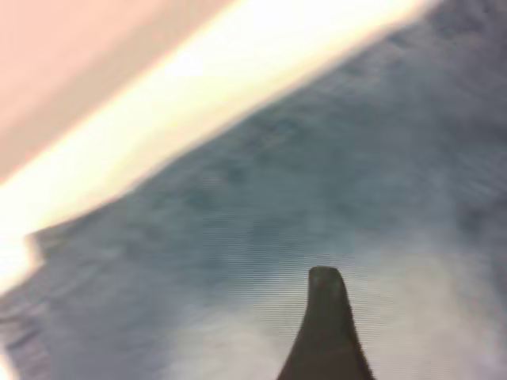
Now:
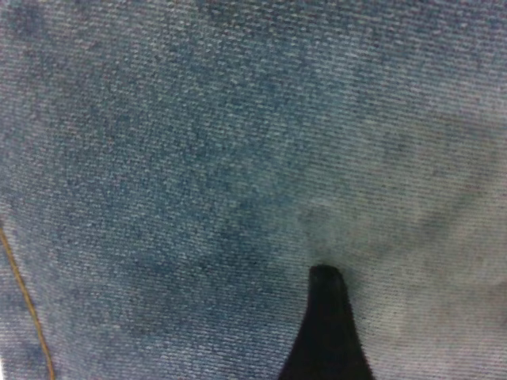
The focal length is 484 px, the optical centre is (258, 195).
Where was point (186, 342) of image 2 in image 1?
out of view
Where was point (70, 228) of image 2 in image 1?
out of view
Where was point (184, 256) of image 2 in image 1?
out of view
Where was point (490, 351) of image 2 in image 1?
out of view
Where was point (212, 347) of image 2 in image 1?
out of view
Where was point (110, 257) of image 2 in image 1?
out of view
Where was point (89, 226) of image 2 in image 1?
out of view
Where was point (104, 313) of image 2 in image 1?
out of view
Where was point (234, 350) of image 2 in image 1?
out of view
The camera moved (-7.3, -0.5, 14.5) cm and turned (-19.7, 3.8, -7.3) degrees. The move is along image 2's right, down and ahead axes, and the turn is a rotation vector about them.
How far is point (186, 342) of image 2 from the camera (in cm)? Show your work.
Same point in image 1: out of view, so can't triangulate
Depth ≈ 13.3 cm
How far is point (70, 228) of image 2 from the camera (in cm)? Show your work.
Same point in image 1: out of view, so can't triangulate
Depth ≈ 12.7 cm
